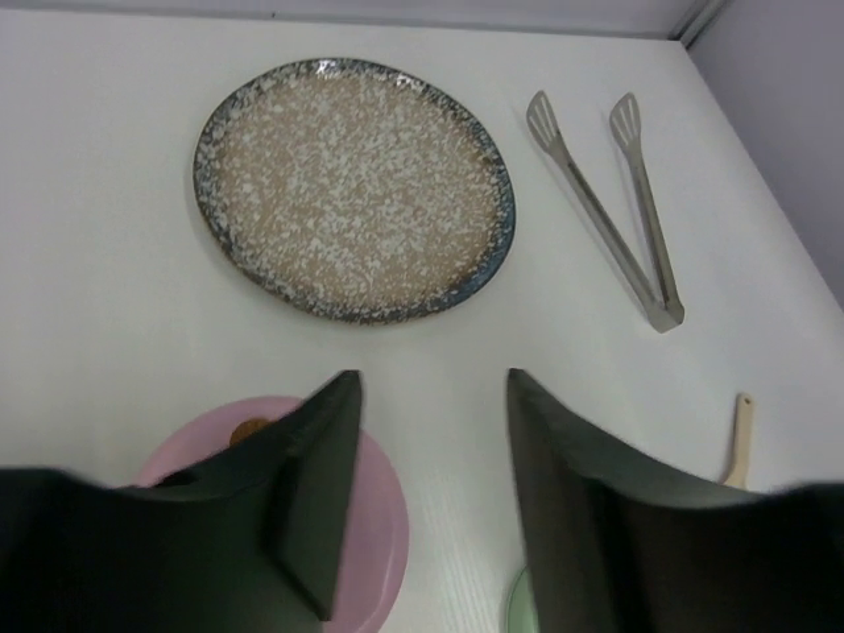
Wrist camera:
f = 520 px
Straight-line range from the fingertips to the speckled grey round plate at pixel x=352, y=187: 332 mm.
